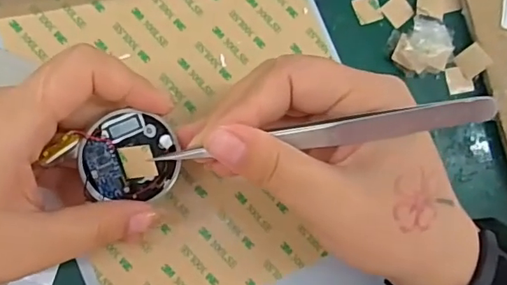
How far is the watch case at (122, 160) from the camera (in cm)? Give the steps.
Endpoints: (76, 161), (178, 162)
Physical size ≈ 4.4 cm
Size in pixels = sqrt((178 - 76)^2 + (162 - 161)^2) = 102 px
Focal length ≈ 500 px
Distance from the camera = focal length * physical size / size in pixels = 500 * 4.4 / 102 = 21.6 cm
